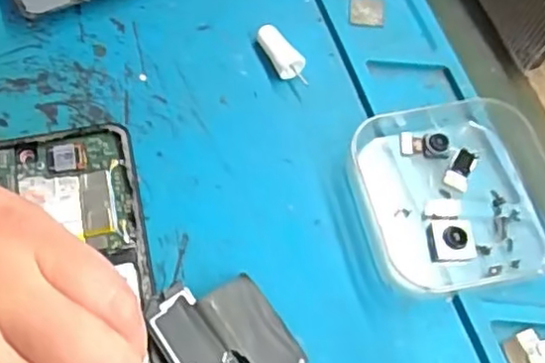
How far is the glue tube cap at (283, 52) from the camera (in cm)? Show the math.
Edges: (264, 24), (299, 79)
Real size ≈ 2.5 cm
Size in pixels = √((299 - 264)² + (79 - 24)²) = 65 px
Focal length ≈ 660 px
Distance from the camera = focal length × real size / size in pixels = 660 × 2.5 / 65 = 25.4 cm
